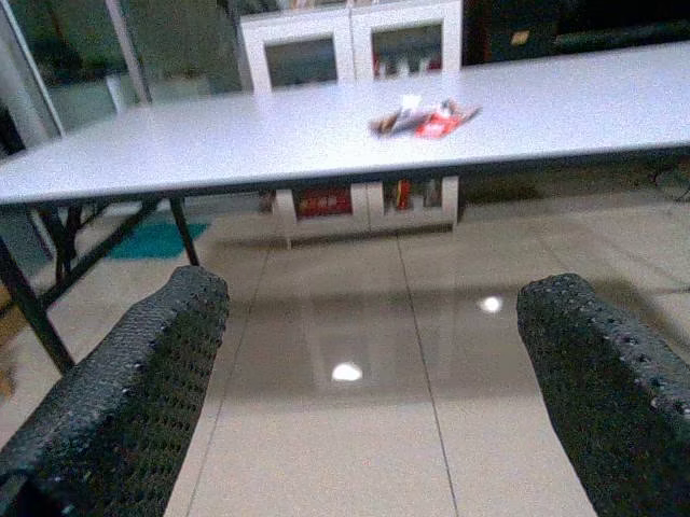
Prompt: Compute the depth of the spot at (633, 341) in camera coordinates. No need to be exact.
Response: 7 cm.

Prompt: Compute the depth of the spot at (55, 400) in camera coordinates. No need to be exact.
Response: 6 cm.

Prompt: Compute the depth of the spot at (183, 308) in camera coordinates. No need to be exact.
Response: 8 cm.

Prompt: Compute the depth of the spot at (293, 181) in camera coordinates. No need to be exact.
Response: 58 cm.

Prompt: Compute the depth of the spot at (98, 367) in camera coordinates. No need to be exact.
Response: 6 cm.

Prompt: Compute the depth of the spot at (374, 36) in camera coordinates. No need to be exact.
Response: 137 cm.

